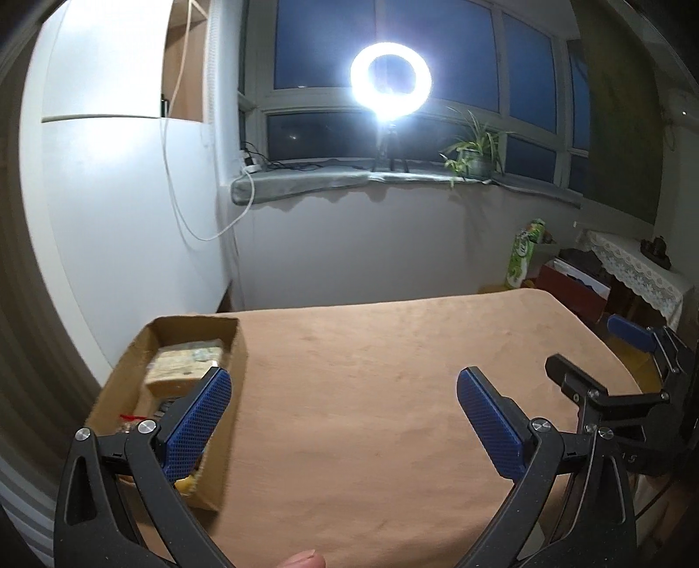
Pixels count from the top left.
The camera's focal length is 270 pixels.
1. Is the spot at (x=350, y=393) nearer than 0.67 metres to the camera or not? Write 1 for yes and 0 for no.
1
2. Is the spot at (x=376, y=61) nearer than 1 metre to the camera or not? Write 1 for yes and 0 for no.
1
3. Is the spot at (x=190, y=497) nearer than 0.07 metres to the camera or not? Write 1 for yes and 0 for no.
0
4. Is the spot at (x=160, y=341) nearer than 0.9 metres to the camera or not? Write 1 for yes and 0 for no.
1
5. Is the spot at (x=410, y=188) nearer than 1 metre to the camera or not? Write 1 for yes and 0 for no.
1
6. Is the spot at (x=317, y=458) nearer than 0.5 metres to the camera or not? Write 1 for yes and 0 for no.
1
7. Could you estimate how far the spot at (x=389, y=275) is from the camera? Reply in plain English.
Roughly 0.941 metres.
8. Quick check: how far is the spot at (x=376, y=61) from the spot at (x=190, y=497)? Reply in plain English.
Around 1.057 metres, point to point.
